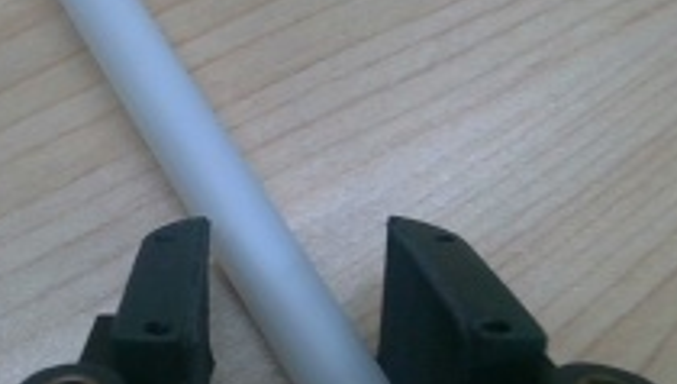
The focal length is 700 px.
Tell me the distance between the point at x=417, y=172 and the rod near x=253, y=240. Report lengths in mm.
40
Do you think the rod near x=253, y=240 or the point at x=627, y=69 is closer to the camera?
rod near x=253, y=240
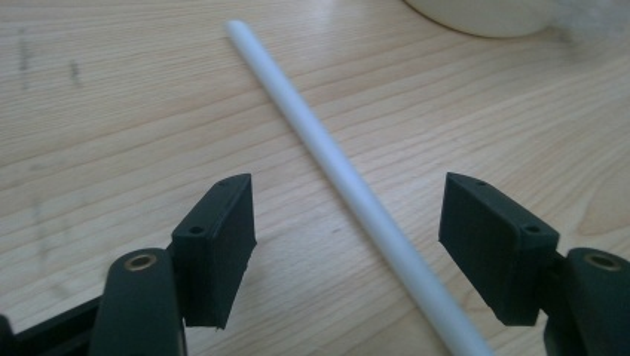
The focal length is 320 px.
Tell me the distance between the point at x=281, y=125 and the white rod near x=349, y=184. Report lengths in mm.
46
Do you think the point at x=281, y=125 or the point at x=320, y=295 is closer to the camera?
point at x=320, y=295
